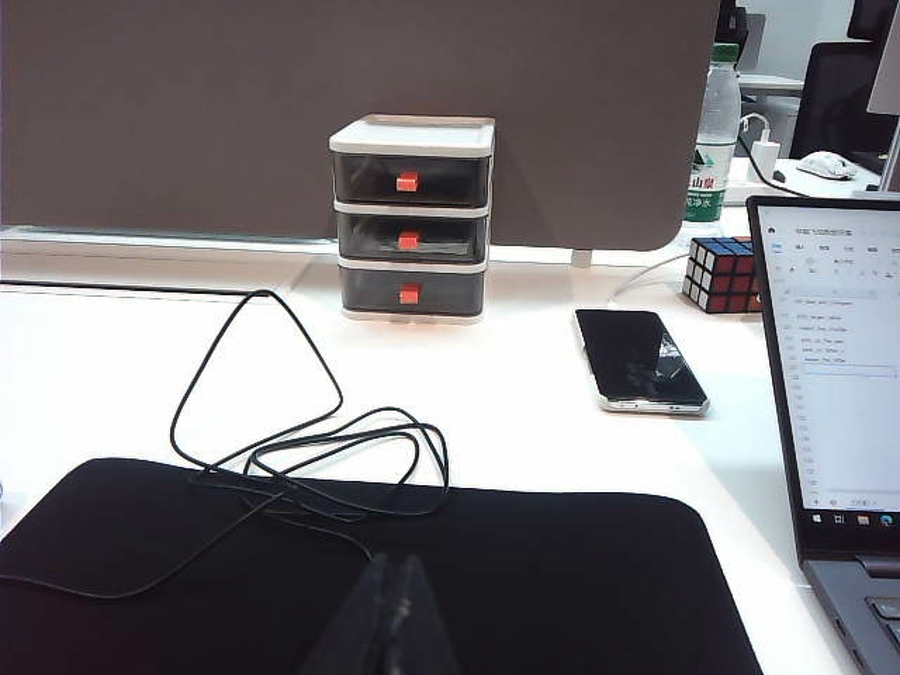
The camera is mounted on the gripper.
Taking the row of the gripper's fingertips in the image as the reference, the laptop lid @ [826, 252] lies above it.
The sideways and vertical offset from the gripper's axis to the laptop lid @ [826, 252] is 0.219 metres to the right and 0.074 metres down.
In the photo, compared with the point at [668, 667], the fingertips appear higher.
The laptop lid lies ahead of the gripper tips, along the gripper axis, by 0.289 metres.
